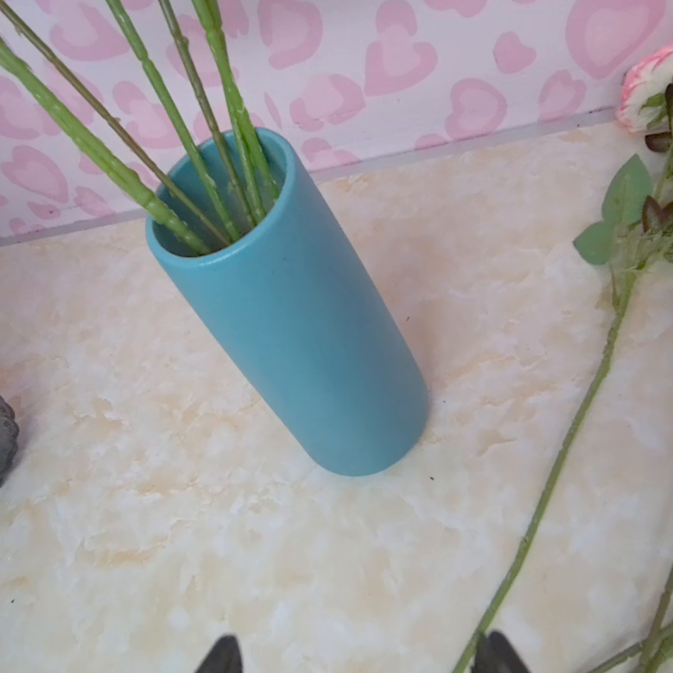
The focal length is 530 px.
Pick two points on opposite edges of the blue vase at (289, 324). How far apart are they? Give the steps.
Physical size ≈ 7.6 cm
Edges: (237, 364), (365, 268)
Size in the image = √((365 − 237)² + (364 − 268)²) = 160 px
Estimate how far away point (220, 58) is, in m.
0.20
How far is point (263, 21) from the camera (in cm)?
45.1
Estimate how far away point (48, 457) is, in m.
0.47
